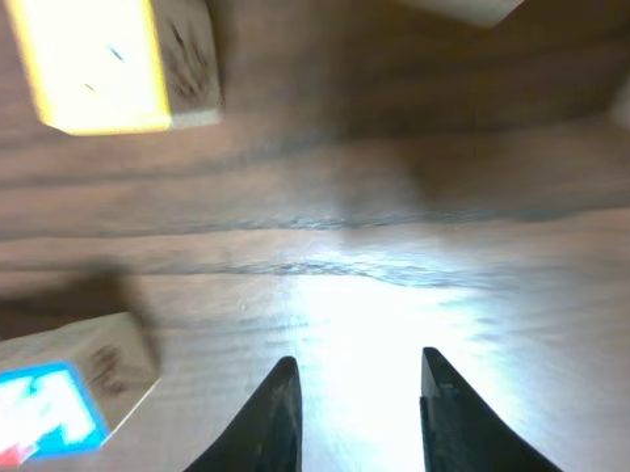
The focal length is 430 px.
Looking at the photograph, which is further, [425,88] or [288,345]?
[288,345]

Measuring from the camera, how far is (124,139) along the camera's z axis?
0.471 feet

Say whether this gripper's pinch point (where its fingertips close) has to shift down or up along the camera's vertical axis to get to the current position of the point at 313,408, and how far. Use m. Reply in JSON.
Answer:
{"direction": "down", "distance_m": 0.030}

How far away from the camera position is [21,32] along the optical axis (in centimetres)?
14.0

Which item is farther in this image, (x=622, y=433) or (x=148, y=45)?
(x=622, y=433)

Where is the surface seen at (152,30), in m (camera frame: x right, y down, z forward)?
(-0.037, -0.047, 0.100)

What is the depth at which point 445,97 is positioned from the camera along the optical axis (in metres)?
0.117

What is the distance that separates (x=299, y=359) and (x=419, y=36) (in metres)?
0.112

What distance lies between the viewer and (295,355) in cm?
15.4

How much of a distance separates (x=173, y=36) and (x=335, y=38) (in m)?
0.043

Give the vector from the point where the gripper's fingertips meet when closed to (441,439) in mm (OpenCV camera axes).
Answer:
(15, 1, -22)

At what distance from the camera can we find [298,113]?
0.128m

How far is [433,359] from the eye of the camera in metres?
0.085

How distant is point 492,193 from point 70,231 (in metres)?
0.146

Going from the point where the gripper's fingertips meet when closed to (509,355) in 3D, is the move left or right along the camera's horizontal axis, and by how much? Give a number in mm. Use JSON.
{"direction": "right", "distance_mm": 57}

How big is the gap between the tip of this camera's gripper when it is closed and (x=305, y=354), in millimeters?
60

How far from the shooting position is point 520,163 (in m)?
0.118

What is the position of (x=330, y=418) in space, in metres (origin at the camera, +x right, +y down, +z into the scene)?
(0.006, 0.068, 0.159)

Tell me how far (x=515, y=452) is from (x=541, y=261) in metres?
0.084

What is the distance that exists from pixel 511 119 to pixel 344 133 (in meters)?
0.048

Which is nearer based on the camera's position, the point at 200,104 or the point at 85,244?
the point at 200,104

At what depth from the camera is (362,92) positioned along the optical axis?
0.401 ft

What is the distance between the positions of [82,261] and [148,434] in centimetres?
7.7

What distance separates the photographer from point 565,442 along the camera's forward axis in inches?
5.54

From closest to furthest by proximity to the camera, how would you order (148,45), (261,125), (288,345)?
(148,45) < (261,125) < (288,345)

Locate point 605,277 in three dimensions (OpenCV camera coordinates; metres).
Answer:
(0.088, 0.013, 0.122)

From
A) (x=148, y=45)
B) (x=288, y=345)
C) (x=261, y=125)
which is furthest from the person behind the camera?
(x=288, y=345)
